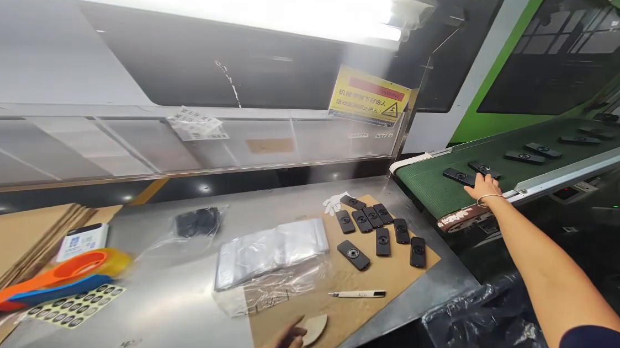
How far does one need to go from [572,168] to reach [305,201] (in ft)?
3.299

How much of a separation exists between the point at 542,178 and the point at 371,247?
64.2 centimetres

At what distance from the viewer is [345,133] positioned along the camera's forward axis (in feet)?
2.310

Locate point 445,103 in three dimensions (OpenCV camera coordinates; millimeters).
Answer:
(578, -422, 612)

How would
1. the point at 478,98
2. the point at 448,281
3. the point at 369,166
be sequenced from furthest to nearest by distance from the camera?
the point at 369,166
the point at 478,98
the point at 448,281

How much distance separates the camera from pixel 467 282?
453mm

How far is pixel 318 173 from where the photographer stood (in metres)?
1.560

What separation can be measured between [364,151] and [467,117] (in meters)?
0.582

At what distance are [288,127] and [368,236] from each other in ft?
1.976

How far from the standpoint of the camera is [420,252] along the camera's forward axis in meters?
0.539

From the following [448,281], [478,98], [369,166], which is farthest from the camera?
[369,166]

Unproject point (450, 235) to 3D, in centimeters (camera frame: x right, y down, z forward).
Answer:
(71.4, 44.2, 75.7)

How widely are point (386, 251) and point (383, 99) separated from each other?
72.5cm

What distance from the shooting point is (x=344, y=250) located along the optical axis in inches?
24.03

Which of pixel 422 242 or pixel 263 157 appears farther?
pixel 263 157

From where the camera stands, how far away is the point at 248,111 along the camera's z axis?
62.8 cm

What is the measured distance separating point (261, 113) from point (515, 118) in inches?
46.46

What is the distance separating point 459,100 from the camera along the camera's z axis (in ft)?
1.935

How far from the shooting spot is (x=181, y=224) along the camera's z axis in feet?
2.824

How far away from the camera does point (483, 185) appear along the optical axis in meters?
0.342

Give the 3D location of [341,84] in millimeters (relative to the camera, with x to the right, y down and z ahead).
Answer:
(96, -385, 548)

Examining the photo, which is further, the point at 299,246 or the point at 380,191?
the point at 380,191
